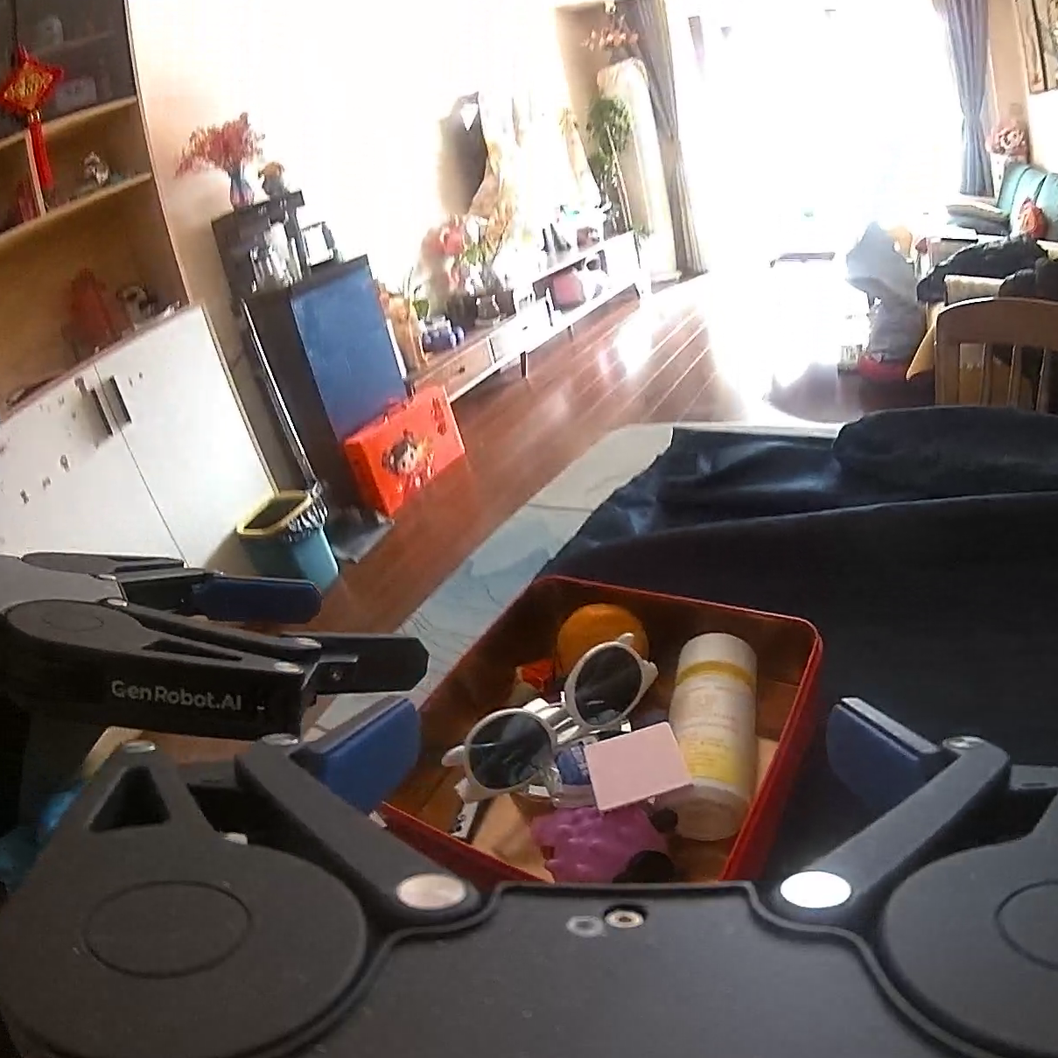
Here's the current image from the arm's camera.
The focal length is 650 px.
Prompt: Suppose two copies of the dark blue cloth @ column 1035, row 585 slid sideways at the same speed in opposite directions. Which way, left or right, is the one that exits the photo last going?
(a) right (b) left
Response: (b)

Prompt: Does hugging the left side of the frame give more or less clearance from the red tin box @ column 788, row 648 than hugging the right side?
(a) more (b) less
Response: (a)

